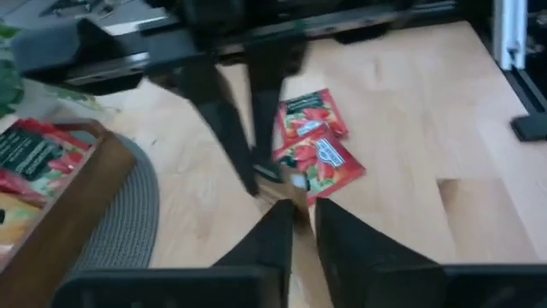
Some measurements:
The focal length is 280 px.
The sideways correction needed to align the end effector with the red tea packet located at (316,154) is 2.9 cm right.
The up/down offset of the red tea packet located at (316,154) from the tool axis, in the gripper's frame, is 3.4 cm down.
